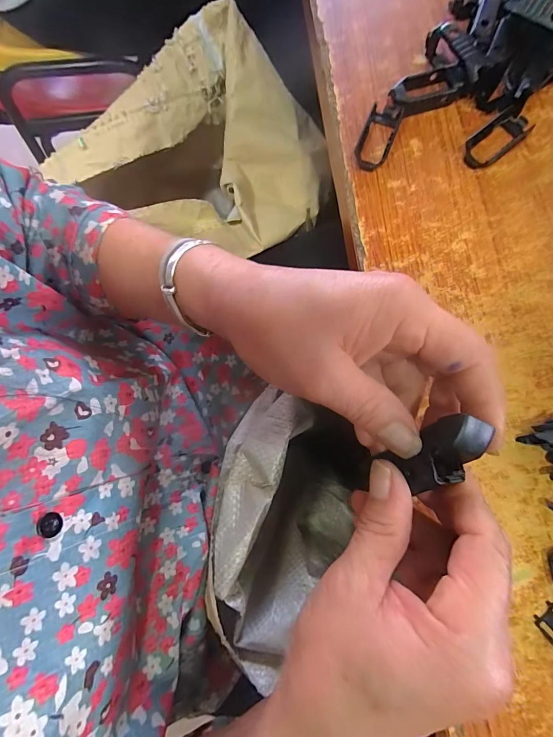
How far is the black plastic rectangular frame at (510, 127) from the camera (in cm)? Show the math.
Edge pixels: (465, 164), (524, 116)
Physical span ≈ 5.3 cm
Apparent span = sqrt((524 - 465)^2 + (164 - 116)^2) = 76 px
Focal length ≈ 360 px
Depth = focal length * physical span / apparent span = 360 * 5.3 / 76 = 25.1 cm
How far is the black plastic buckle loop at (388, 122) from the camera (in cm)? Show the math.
Edge pixels: (391, 104), (363, 171)
Physical span ≈ 5.0 cm
Apparent span = sqrt((391 - 363)^2 + (171 - 104)^2) = 73 px
Depth = focal length * physical span / apparent span = 360 * 5.0 / 73 = 24.7 cm
